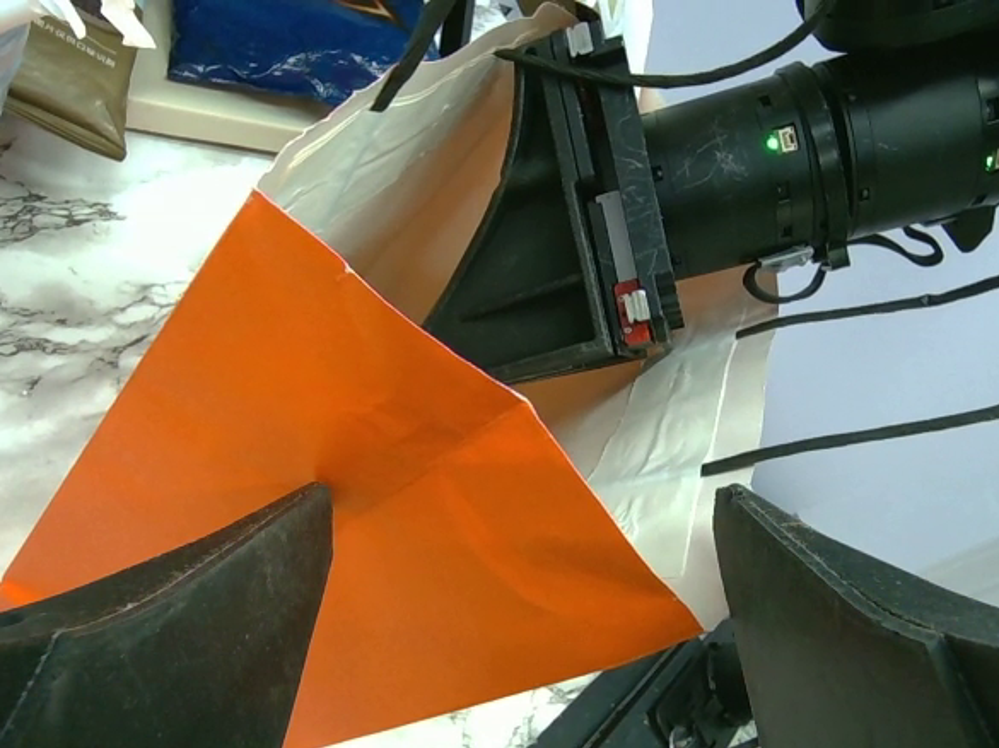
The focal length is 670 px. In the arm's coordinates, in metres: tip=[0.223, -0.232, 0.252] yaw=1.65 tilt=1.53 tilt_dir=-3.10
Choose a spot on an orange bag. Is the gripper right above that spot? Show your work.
Orange bag: pixel (487, 581)
Where the gripper would land: (160, 698)
Error right in the picture ≈ 0.001 m
Error up in the picture ≈ -0.014 m, after correcting for the viewing angle (in raw pixels, the point is above the landing spot)
Picture right, in the arm's axes = (cos(yaw), sin(yaw)) = (cos(1.65), sin(1.65)) = (-0.079, 0.997)
Picture up, in the arm's axes = (-sin(yaw), cos(yaw)) = (-0.997, -0.079)
Move = error right · picture right + error up · picture up = 0.001 · (-0.079, 0.997) + (-0.014) · (-0.997, -0.079) = (0.014, 0.002) m
New position = tip + move = (0.223, -0.232) + (0.014, 0.002) = (0.237, -0.230) m
Length of the move = √(0.014² + 0.002²) = 0.014 m
Lined up (within 0.02 m)? 0.014 < 0.02, so yes
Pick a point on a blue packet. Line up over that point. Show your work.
Blue packet: pixel (320, 50)
Where the gripper would land: (160, 698)
Error right in the picture ≈ -0.056 m, after correcting for the viewing angle (in raw pixels, the point is right of the landing spot)
Error up in the picture ≈ 0.375 m
Picture right, in the arm's axes = (cos(yaw), sin(yaw)) = (cos(1.65), sin(1.65)) = (-0.079, 0.997)
Picture up, in the arm's axes = (-sin(yaw), cos(yaw)) = (-0.997, -0.079)
Move = error right · picture right + error up · picture up = -0.056 · (-0.079, 0.997) + 0.375 · (-0.997, -0.079) = (-0.369, -0.085) m
New position = tip + move = (0.223, -0.232) + (-0.369, -0.085) = (-0.146, -0.317) m
Length of the move = √((-0.369)² + (-0.085)²) = 0.379 m
Lined up already (within 0.02 m)? 0.379 ≥ 0.02, so no
